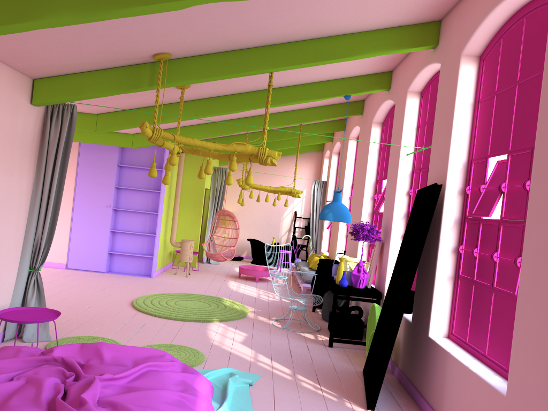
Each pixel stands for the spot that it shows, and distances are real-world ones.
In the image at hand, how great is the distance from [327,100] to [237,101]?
7.39ft

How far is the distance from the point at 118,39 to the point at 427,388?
4487mm

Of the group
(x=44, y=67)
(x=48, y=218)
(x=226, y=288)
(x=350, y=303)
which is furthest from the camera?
(x=226, y=288)

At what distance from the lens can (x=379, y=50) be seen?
5.39 metres

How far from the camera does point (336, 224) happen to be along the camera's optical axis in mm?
11187

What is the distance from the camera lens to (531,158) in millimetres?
3608

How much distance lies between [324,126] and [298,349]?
6566 mm

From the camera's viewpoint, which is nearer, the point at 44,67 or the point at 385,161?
the point at 44,67

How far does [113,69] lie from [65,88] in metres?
0.57

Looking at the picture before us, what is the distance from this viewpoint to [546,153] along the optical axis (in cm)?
306

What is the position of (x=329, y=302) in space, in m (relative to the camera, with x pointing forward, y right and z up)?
(7.92, 0.93, -1.53)

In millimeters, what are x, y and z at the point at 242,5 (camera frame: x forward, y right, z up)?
(4185, -276, 1816)

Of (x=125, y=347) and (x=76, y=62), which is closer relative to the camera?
(x=125, y=347)

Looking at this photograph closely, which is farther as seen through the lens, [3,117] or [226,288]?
[226,288]

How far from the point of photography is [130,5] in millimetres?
3321

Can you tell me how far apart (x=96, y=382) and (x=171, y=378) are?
2.44 ft

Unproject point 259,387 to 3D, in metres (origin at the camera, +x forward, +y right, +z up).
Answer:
(4.77, -0.15, -1.77)

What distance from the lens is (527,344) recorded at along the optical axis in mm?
3031

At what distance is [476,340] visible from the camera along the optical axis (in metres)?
4.18

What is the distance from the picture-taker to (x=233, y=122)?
30.8 ft

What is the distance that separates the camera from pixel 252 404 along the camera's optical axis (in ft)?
14.2

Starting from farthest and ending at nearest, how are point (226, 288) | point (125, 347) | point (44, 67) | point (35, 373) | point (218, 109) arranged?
point (226, 288) > point (218, 109) > point (44, 67) > point (125, 347) > point (35, 373)

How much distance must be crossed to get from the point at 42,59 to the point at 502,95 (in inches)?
173
